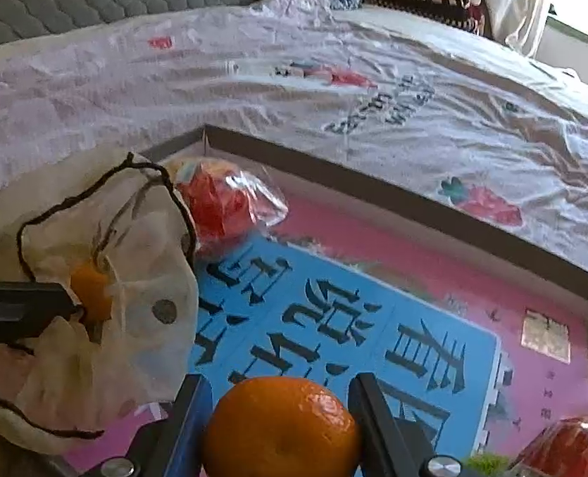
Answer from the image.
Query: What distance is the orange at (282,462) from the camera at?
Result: About 8.4 centimetres from the camera.
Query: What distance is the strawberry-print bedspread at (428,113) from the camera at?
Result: About 45.8 centimetres from the camera.
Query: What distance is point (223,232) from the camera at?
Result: About 18.9 centimetres from the camera.
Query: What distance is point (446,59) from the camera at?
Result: About 68.9 centimetres from the camera.
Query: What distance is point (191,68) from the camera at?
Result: About 44.9 centimetres from the camera.
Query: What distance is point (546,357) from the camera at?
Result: About 19.2 centimetres from the camera.
